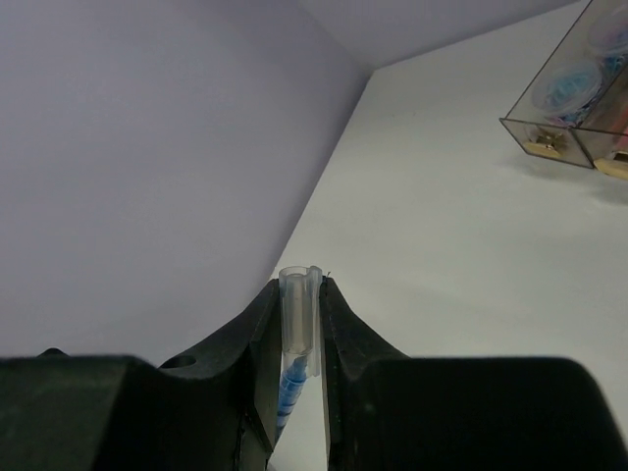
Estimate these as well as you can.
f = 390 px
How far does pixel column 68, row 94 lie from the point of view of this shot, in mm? About 550 millimeters from the camera.
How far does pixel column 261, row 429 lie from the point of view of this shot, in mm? About 84 millimeters from the camera.
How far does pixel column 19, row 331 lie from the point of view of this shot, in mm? About 554 millimeters from the camera.
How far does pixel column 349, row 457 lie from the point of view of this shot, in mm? About 53 millimeters from the camera.
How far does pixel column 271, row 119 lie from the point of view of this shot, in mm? About 719 millimeters from the camera.
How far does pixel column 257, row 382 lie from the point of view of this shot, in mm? About 80 millimeters from the camera.
